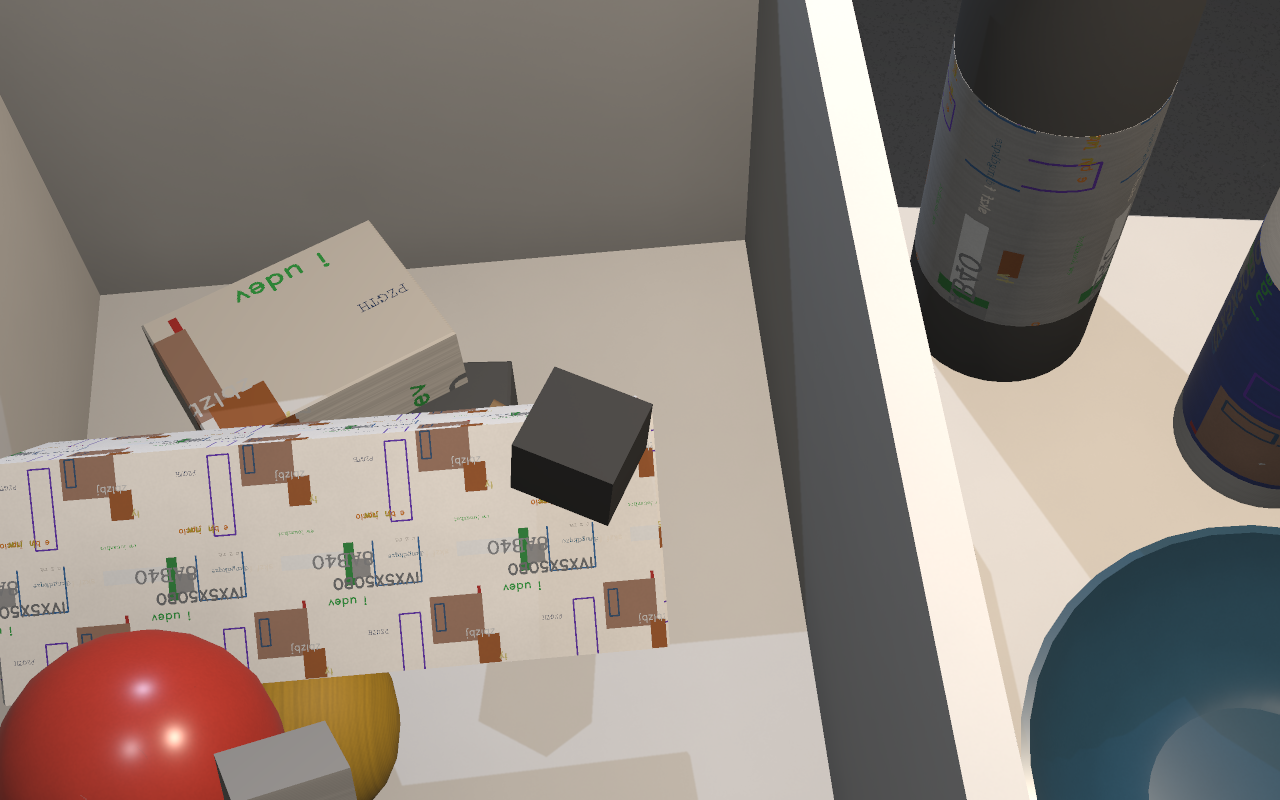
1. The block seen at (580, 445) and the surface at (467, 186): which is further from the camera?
The surface at (467, 186).
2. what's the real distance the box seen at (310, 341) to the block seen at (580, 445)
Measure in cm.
Approx. 17.1 centimetres.
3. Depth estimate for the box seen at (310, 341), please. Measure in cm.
Approx. 59.9 centimetres.
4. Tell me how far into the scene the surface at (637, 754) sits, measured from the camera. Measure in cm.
Approx. 59.7 centimetres.
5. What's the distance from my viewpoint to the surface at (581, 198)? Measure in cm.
Approx. 68.3 centimetres.
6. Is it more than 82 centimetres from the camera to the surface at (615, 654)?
No.
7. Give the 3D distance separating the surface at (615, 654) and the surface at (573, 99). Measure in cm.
Approx. 20.8 centimetres.
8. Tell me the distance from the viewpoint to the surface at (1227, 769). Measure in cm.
Approx. 58.9 centimetres.
